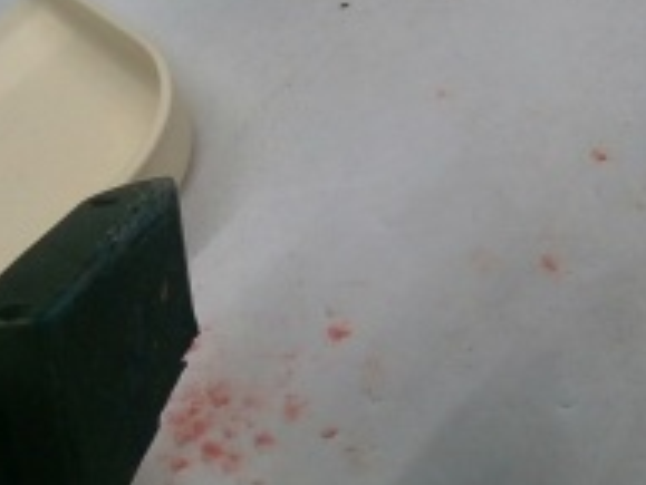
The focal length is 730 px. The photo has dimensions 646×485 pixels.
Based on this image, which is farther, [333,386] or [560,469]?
[333,386]

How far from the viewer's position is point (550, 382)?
134 millimetres

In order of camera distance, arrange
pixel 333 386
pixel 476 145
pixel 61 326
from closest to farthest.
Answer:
pixel 61 326 → pixel 333 386 → pixel 476 145

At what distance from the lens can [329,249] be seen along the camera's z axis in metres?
0.16

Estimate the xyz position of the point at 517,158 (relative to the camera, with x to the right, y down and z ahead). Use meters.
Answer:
(0.044, -0.019, 0.161)

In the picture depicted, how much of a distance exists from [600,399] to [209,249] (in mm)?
92

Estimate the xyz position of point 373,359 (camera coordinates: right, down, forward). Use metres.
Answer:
(0.010, 0.024, 0.146)

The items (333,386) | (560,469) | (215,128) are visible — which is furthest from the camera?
(215,128)

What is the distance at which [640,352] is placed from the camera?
0.13 m

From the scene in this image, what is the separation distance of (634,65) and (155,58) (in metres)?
0.11

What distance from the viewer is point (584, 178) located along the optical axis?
154 millimetres

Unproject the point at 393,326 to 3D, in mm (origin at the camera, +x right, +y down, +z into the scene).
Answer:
(15, 17, 148)

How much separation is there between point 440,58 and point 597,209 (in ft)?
0.19

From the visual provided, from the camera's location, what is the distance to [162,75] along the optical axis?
0.17m

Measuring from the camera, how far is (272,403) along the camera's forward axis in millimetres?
147

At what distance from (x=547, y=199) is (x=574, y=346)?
35 mm

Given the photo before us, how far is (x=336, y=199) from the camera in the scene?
169mm

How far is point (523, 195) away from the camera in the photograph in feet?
0.51

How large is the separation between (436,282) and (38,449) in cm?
9.1

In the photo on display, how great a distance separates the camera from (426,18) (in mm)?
191

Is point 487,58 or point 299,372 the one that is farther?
point 487,58

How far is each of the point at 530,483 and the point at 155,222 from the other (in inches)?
3.11

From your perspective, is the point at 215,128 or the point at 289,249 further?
the point at 215,128
